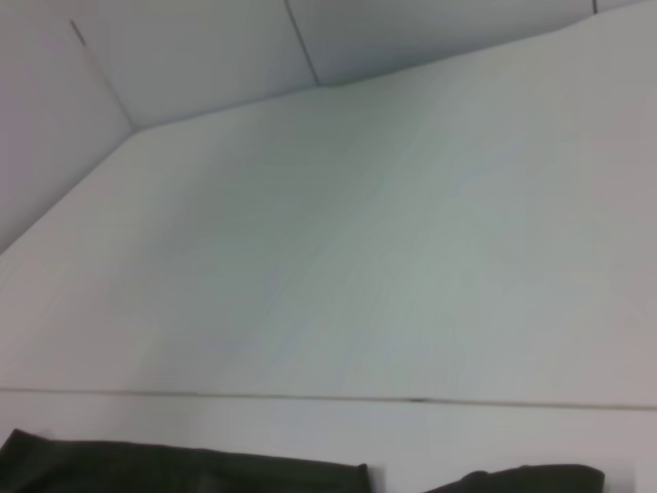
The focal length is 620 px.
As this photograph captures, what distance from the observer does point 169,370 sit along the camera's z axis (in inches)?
20.58

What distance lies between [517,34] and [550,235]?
0.438 metres

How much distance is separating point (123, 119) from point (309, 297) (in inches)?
30.67

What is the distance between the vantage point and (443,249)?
1.685ft

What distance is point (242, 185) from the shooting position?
78.6 centimetres

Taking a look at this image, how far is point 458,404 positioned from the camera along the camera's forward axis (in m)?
0.381

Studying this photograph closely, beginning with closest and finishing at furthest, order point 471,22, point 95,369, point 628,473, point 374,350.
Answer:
point 628,473
point 374,350
point 95,369
point 471,22

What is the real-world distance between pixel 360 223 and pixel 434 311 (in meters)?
0.168

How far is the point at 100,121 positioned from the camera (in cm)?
111.4

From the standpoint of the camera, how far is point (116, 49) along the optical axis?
107.6cm

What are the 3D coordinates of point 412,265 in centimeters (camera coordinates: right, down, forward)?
(6.4, 1.3, 51.1)

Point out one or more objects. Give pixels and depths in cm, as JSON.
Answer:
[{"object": "shirt", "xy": [185, 466], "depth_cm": 42.4}]

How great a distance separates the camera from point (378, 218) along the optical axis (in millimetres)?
594

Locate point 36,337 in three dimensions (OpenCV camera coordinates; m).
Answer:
(-0.316, 0.093, 0.667)

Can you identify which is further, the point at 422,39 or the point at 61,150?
the point at 61,150

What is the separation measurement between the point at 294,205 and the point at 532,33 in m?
0.396

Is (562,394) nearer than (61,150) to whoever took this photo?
Yes

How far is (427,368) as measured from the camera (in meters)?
0.413
